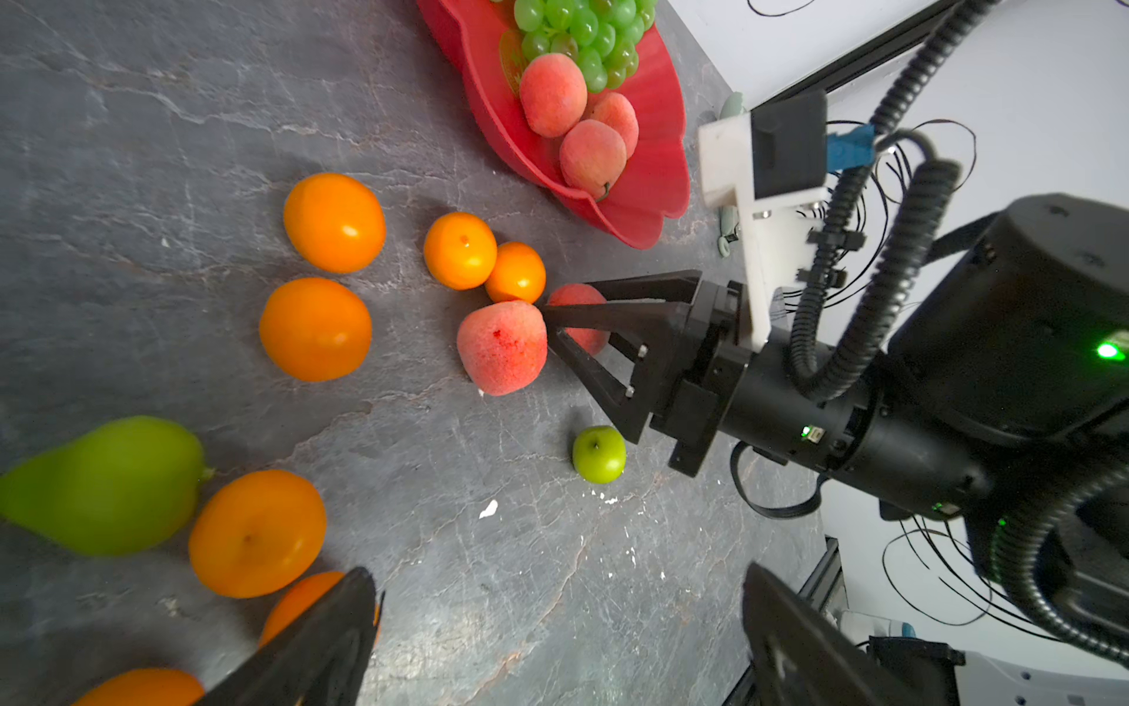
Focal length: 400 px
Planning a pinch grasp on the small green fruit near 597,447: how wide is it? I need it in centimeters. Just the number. 3.1
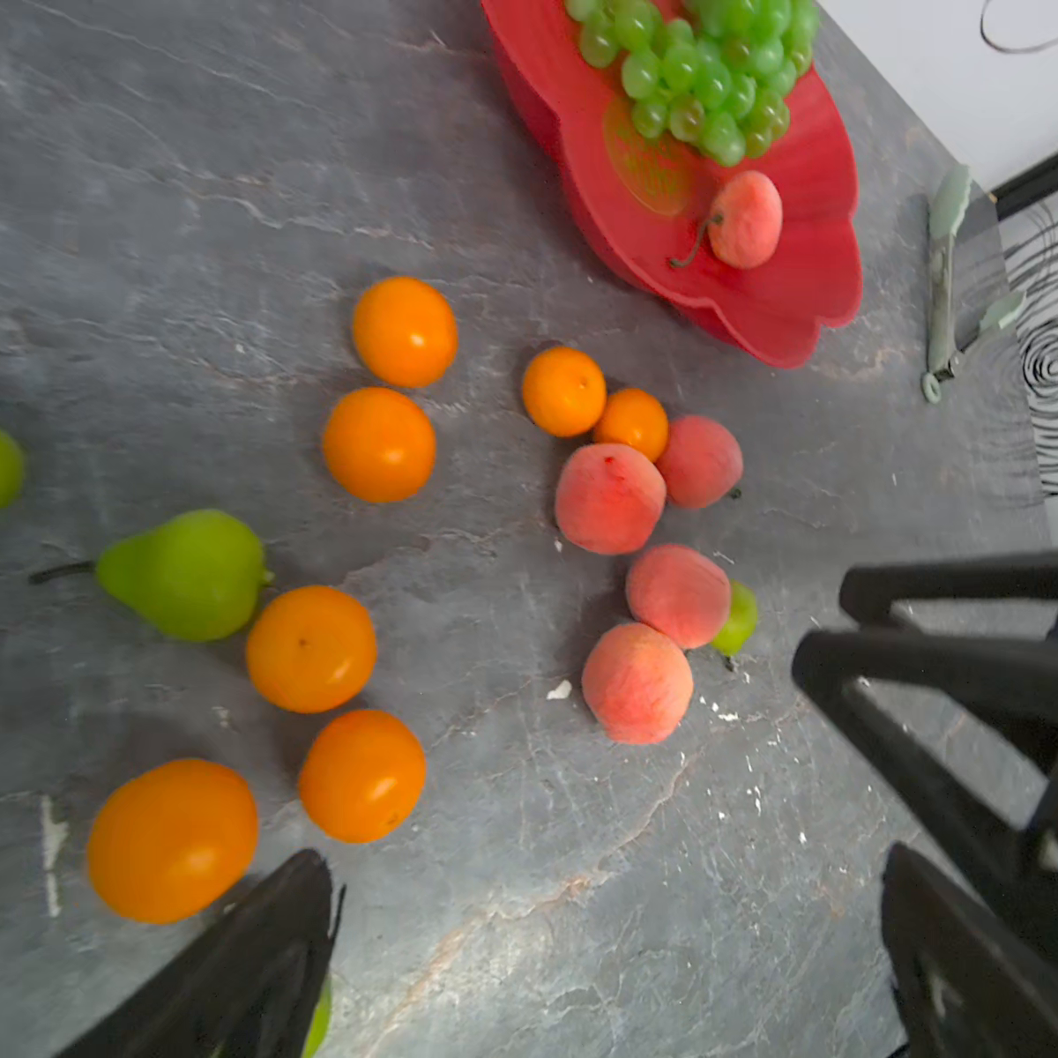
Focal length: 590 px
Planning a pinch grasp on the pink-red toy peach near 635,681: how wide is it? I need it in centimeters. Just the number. 4.0
